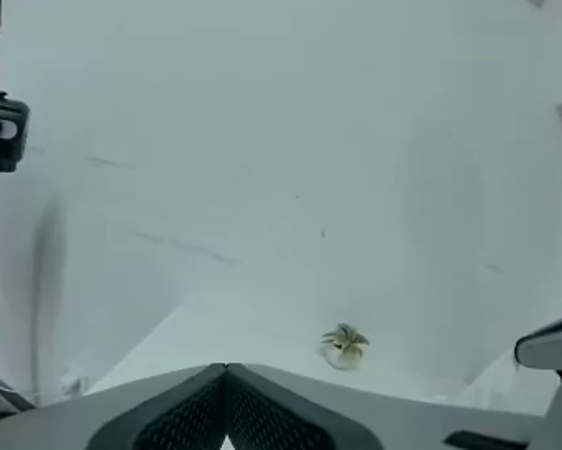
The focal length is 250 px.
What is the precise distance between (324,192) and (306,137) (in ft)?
0.40

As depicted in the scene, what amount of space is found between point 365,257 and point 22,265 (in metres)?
0.93

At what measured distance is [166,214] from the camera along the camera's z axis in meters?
0.50

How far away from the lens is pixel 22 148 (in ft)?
1.00

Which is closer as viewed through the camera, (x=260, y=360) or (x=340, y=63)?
(x=260, y=360)

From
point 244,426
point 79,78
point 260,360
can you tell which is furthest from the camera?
point 79,78

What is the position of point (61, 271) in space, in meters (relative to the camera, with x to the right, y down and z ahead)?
(-0.571, 0.119, 0.483)

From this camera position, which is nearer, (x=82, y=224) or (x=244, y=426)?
(x=244, y=426)

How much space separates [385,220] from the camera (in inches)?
21.02

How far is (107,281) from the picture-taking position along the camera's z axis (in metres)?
0.49

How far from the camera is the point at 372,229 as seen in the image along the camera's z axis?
53.3 cm

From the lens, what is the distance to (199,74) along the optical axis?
0.51 m

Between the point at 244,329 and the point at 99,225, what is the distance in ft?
1.40

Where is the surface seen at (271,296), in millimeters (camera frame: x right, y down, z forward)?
(-16, 153, 520)

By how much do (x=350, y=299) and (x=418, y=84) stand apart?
514 millimetres

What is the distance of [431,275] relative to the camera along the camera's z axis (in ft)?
1.77

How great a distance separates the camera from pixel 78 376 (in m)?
0.48

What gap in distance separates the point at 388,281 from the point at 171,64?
2.295ft

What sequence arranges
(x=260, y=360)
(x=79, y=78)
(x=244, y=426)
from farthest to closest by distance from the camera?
(x=79, y=78) → (x=260, y=360) → (x=244, y=426)

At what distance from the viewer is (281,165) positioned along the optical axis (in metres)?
0.52

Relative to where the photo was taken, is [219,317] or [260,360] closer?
[260,360]

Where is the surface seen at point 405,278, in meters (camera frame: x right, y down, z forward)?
(0.277, 0.113, 0.538)

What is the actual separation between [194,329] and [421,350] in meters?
0.53
